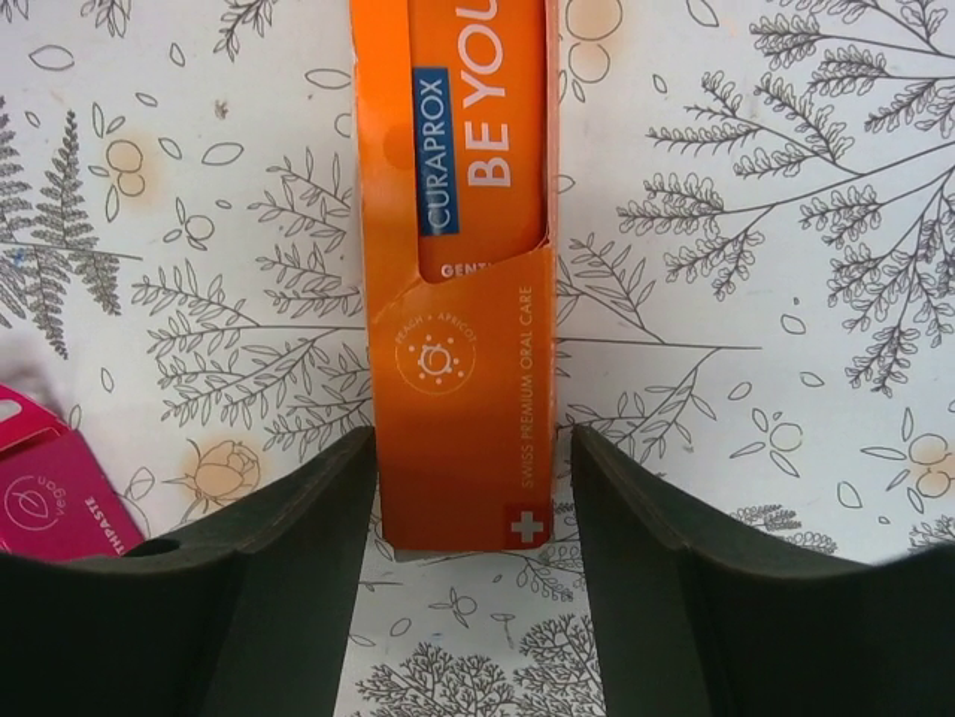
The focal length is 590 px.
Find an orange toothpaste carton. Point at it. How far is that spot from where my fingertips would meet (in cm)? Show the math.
Where the fingertips would meet: at (472, 440), depth ≈ 14.9 cm
Orange toothpaste carton: at (455, 75), depth ≈ 11.7 cm
Ahead = object depth - fingertip depth = 11.7 - 14.9 = -3.2 cm
Right of the fingertips ≈ -0.3 cm
Down from the fingertips ≈ -7.7 cm
Total distance = √(ahead² + right² + down²) = √((-3.2)² + (-0.3)² + (-7.7)²) = 8.3 cm
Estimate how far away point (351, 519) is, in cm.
11.5
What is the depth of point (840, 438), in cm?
15.1
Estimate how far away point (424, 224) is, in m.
0.123
